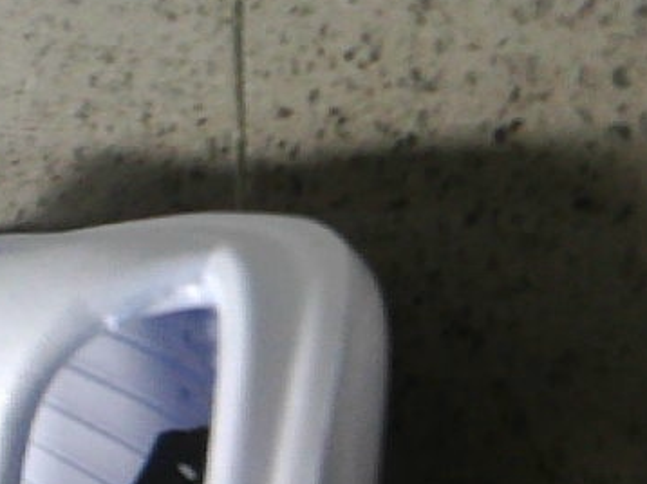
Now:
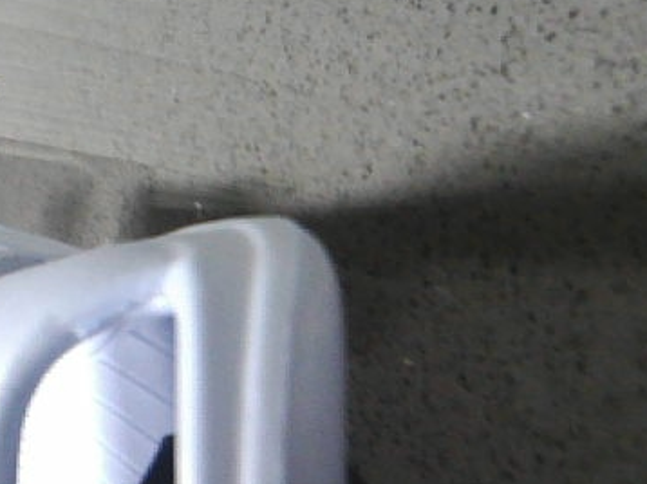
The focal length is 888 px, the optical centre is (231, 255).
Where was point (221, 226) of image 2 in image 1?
moved
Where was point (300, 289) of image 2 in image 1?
moved
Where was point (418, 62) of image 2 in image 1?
out of view
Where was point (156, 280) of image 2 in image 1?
moved
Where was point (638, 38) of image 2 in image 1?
out of view
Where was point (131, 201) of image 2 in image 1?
out of view
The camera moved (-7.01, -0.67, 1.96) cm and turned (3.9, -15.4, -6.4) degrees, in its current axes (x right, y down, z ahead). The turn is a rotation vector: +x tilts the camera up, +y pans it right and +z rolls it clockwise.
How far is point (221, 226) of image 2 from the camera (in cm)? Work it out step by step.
Match in image 1: it moved, so can't triangulate
Depth ≈ 10.0 cm
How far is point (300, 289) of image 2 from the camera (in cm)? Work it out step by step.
Match in image 1: it moved, so can't triangulate
Depth ≈ 8.6 cm
